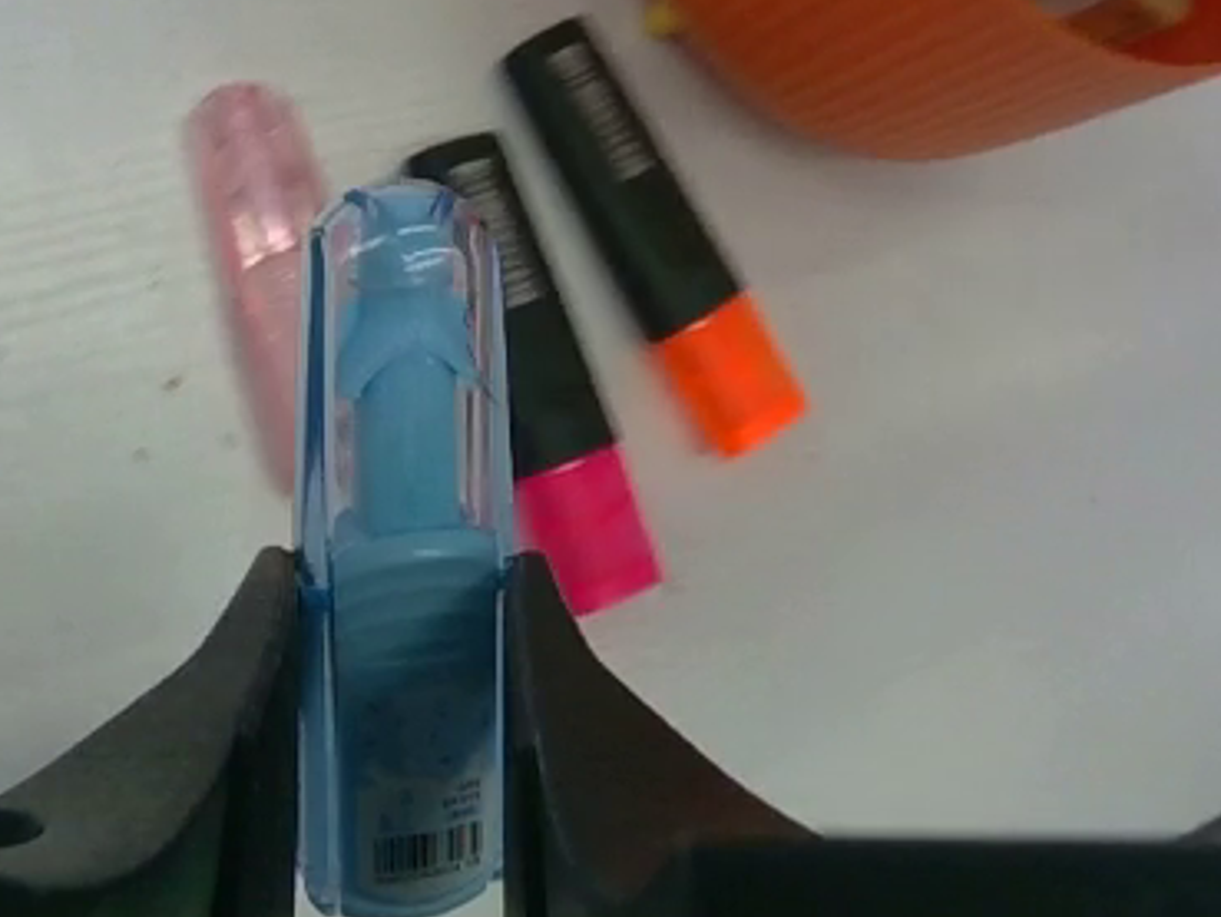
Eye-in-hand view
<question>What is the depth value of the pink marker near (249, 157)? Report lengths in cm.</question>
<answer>Estimated at 25.8 cm.</answer>
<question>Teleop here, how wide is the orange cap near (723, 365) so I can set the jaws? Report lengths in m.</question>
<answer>roughly 0.024 m</answer>
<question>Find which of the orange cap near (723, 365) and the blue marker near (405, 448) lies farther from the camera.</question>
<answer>The orange cap, it's more distant.</answer>
